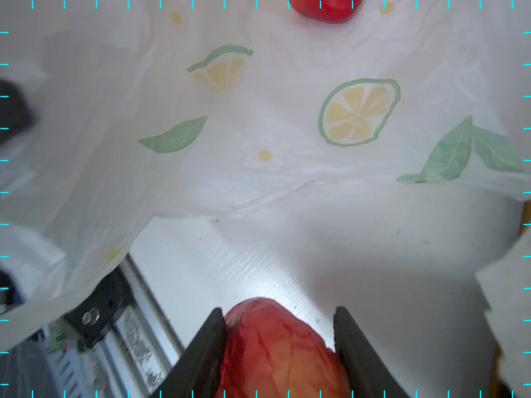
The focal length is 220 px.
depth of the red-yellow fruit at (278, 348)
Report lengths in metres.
0.069 m
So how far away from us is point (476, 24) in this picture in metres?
0.158 m
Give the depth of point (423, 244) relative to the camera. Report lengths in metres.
0.146 m
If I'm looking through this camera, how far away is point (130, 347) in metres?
0.213 m
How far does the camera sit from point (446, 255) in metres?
0.141 m
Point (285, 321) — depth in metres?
0.079 m
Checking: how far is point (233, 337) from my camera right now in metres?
0.079 m
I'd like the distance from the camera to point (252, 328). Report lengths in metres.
0.076 m
